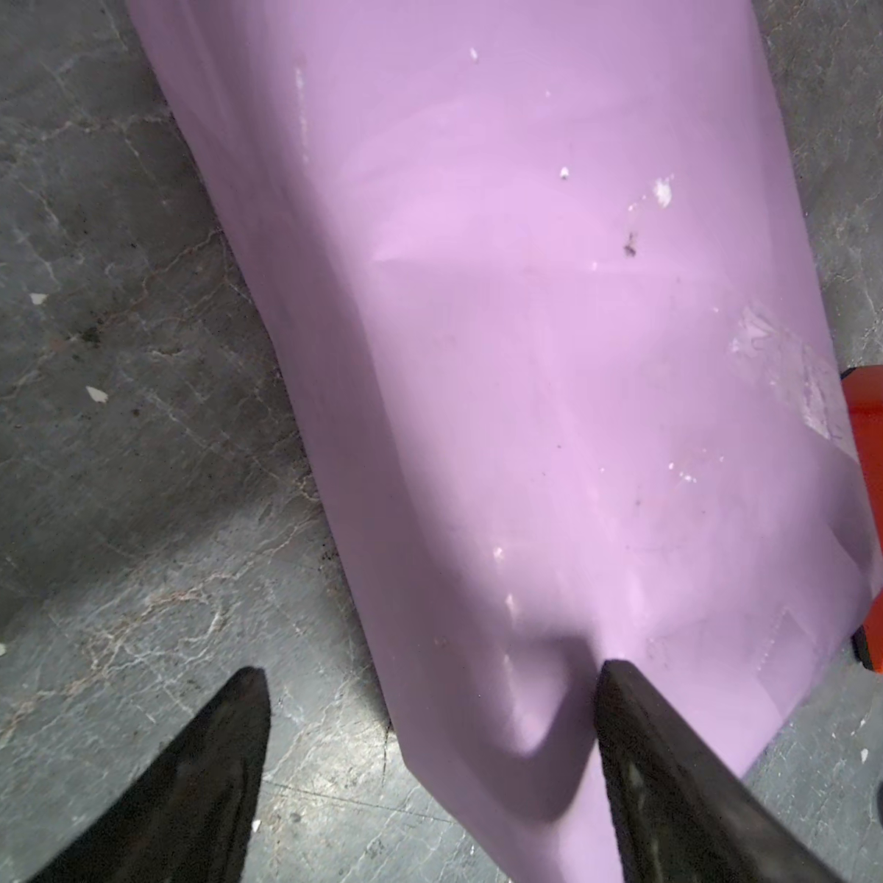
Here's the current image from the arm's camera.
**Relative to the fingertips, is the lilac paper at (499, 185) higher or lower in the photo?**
higher

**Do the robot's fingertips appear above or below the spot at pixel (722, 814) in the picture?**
above

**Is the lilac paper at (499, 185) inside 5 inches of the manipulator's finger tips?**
yes

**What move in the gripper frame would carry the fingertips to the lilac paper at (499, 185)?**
0.5 inches to the right / 3.3 inches up / 1.1 inches forward

